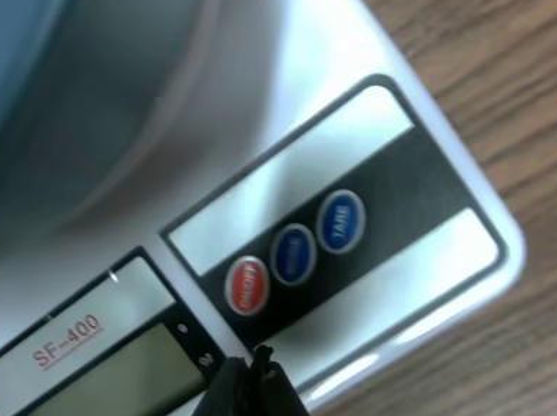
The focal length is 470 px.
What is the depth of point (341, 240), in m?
0.114
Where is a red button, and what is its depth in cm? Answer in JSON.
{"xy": [248, 275], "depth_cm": 11.8}
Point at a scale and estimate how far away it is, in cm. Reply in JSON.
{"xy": [305, 232], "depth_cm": 11.5}
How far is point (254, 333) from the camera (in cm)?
12.0
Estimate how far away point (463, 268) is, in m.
0.113
